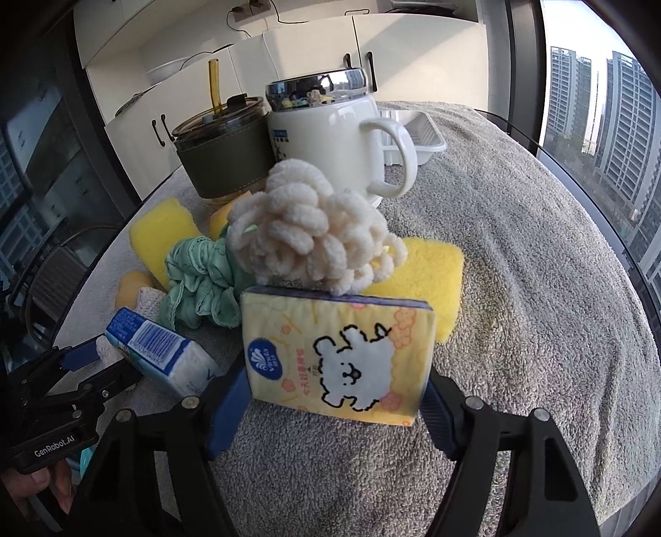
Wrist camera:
how wide would u say the yarn seen at [306, 231] is
Answer in millimetres. No need to be exact. Number only.

47

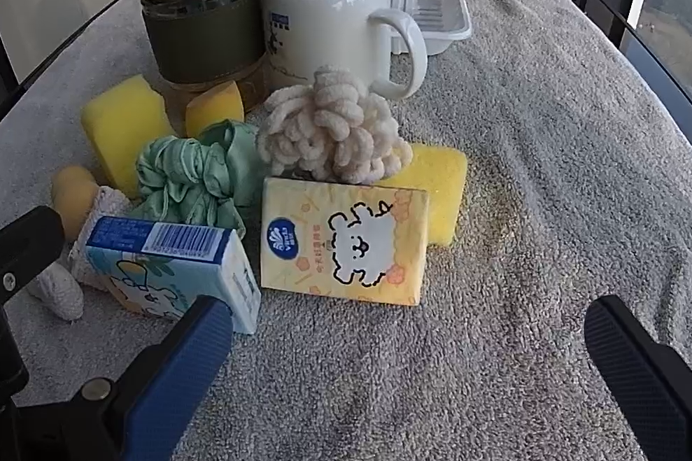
how wide would u say the yellow tissue pack seen at [329, 238] is
Answer in millimetres. No need to be exact. Number only.

50

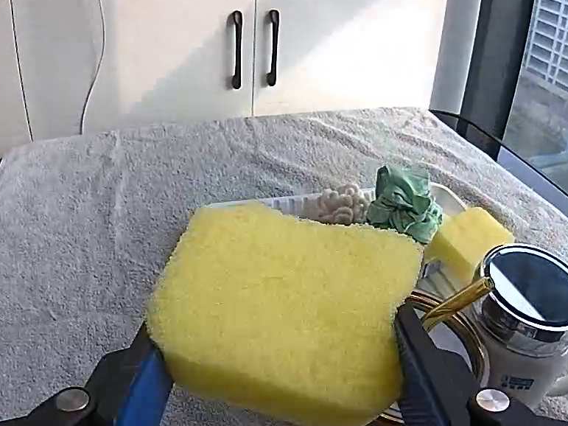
how wide would u say the yellow sponge seen at [272, 311] is
Answer in millimetres. No need to be exact. Number only.

58

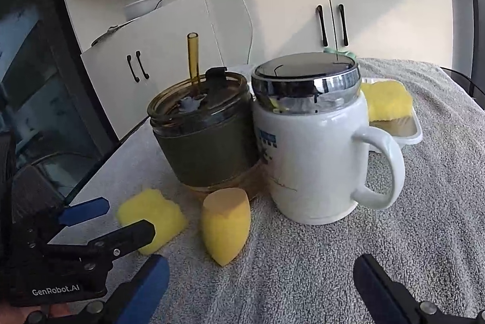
how wide would u say the yellow egg-shaped sponge seen at [226, 208] is
Answer in millimetres. No need to be exact. Number only.

36

